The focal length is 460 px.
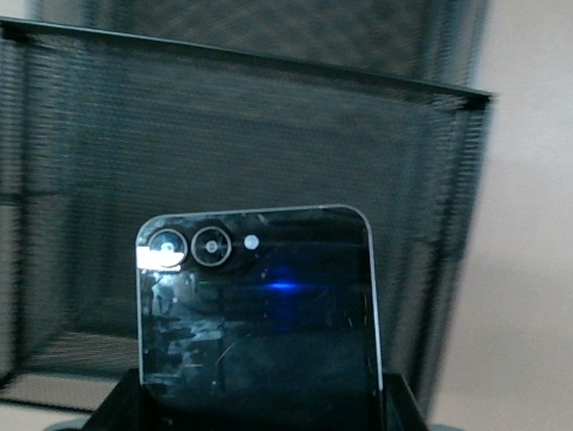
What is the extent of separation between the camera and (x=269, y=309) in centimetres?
14.2

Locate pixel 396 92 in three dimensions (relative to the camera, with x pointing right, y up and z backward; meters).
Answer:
(0.058, 0.065, -0.243)

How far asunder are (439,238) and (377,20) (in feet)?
0.637

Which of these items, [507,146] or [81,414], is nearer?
[81,414]

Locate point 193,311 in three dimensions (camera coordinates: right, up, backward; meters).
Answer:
(-0.029, -0.030, -0.143)

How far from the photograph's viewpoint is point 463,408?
41.7cm

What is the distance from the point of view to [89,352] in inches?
11.98

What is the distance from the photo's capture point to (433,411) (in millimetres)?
417

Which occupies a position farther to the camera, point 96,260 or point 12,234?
point 96,260

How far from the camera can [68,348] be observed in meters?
0.305

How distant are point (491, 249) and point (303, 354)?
0.307 m

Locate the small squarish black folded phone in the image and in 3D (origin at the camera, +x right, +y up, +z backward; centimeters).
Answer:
(257, 345), at (-0.9, -4.0, -14.3)

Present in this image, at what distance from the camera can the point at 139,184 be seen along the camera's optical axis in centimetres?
38.0

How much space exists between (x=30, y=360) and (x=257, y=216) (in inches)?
8.75

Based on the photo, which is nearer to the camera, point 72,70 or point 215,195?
point 72,70

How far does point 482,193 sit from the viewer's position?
38.9 cm

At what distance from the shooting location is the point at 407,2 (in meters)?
0.365

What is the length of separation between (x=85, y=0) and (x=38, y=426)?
36.1cm
